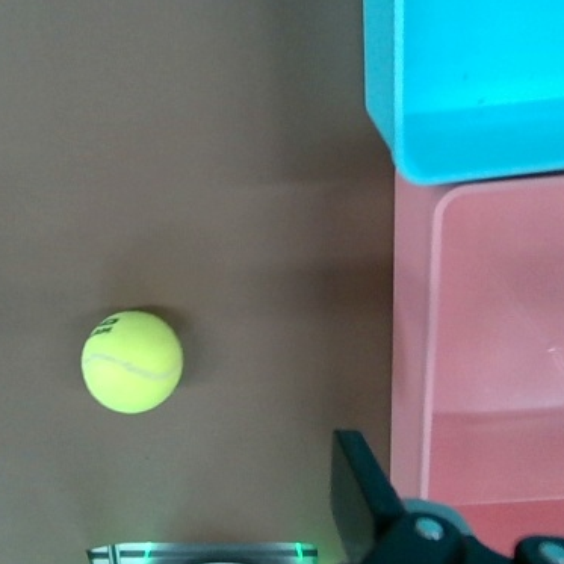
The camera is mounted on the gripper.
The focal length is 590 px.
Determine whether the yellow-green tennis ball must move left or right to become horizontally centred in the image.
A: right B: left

A

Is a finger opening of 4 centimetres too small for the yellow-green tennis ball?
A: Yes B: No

A

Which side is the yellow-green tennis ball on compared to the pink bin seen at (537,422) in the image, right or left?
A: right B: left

B

